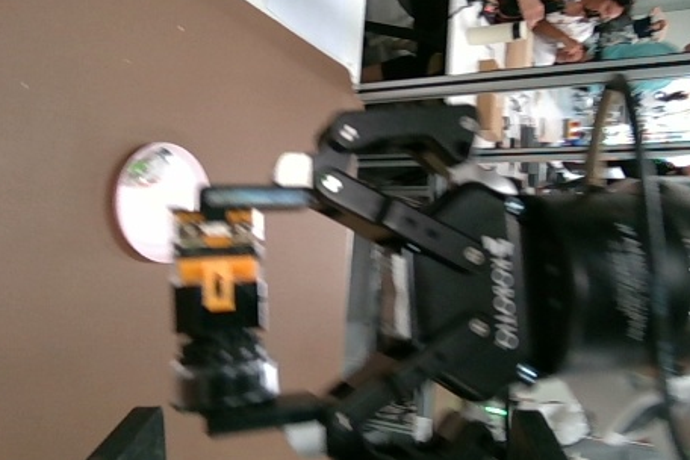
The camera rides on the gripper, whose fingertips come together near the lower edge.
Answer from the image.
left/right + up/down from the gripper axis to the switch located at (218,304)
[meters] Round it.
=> left 0.04 m / up 0.03 m
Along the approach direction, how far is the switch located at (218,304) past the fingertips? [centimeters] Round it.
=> 2 cm
